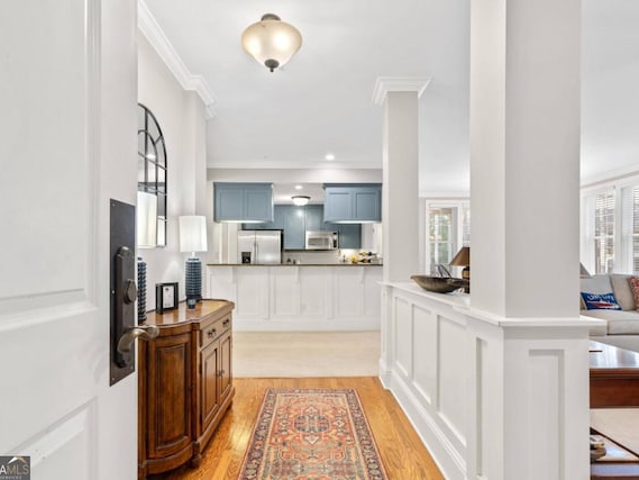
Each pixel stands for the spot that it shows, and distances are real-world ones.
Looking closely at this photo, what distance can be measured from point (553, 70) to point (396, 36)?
1525 mm

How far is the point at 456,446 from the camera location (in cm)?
175

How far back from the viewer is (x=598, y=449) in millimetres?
1633

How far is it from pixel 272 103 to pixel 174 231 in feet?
5.71

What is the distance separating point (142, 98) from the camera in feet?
7.55

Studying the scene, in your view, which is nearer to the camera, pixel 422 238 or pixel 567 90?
pixel 567 90

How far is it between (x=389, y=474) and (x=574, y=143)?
180 cm

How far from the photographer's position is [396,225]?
10.2 feet

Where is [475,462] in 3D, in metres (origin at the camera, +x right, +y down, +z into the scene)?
(0.62, 0.89, 1.40)

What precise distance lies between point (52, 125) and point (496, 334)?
4.52 ft

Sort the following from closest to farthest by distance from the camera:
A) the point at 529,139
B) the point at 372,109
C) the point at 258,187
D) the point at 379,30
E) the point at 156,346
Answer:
the point at 529,139
the point at 156,346
the point at 379,30
the point at 372,109
the point at 258,187

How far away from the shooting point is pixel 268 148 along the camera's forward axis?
5.16m

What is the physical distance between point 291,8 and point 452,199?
664 centimetres

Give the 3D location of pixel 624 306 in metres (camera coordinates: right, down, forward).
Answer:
(3.72, 0.81, 4.27)

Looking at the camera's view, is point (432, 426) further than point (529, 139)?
Yes

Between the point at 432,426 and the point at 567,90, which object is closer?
the point at 567,90

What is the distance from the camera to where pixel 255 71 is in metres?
2.99

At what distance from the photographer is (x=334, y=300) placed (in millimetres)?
5232

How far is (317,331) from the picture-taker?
5.16m

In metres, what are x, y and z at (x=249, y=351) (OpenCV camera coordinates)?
(-0.84, 1.33, 4.18)

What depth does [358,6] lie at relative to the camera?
7.12 ft

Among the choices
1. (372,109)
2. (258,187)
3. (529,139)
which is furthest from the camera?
(258,187)

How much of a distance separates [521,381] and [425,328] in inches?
42.2
